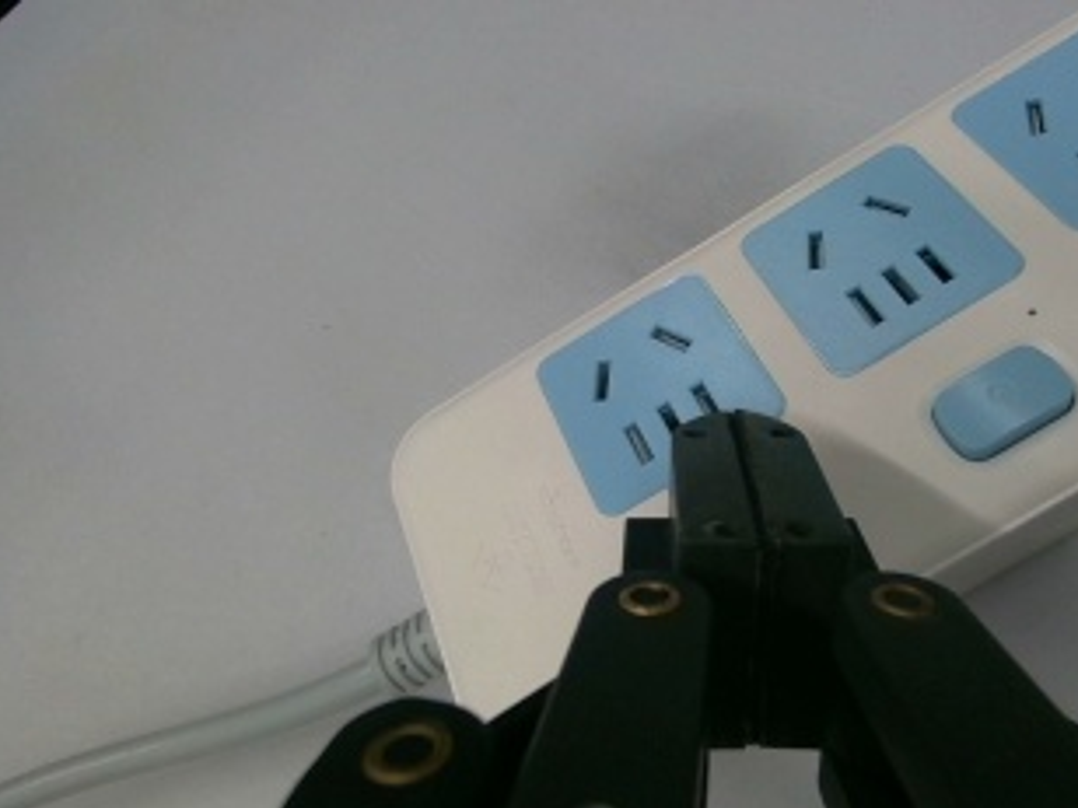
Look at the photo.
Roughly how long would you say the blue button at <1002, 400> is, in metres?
0.018 m
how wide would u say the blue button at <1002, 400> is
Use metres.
0.011 m
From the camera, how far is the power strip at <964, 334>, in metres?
0.110 m
